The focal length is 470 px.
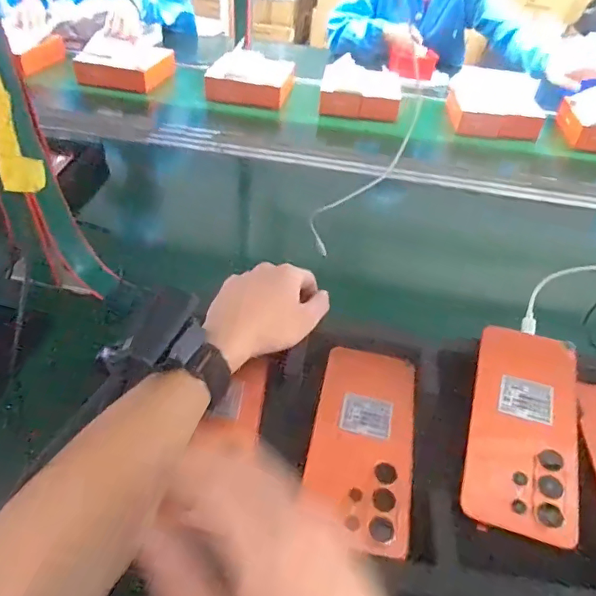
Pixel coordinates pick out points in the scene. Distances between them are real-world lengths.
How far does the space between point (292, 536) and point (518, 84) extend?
1.380m

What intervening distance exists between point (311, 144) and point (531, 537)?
102.5 cm

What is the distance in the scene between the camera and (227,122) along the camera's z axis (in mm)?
1120

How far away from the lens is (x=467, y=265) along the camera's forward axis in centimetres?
76.2

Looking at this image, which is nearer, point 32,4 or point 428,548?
point 428,548

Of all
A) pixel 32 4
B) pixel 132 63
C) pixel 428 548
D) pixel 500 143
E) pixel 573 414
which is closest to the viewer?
pixel 428 548

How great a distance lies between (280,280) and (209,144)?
0.614 meters

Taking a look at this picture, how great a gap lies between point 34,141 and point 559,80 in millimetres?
1210

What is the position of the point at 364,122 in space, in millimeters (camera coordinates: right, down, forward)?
(158, -419, 1129)

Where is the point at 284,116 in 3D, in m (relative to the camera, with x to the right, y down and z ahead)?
(-0.034, -0.439, 1.138)

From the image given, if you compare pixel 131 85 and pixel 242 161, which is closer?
pixel 131 85

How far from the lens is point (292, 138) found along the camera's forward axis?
1159 mm

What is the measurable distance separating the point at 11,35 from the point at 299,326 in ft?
4.510

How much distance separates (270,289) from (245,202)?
118.6 cm

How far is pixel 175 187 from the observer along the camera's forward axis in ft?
5.416

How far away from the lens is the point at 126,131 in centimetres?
129.3

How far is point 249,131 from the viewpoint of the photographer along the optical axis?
3.725ft

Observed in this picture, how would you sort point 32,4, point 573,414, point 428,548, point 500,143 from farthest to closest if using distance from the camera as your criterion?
point 32,4 > point 500,143 > point 573,414 > point 428,548

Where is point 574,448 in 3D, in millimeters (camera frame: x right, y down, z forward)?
(208, 113, 354)

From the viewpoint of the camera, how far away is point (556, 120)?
1.177 m

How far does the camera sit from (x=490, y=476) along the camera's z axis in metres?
0.348

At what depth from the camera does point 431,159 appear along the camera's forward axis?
1211mm

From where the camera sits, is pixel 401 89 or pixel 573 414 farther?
pixel 401 89
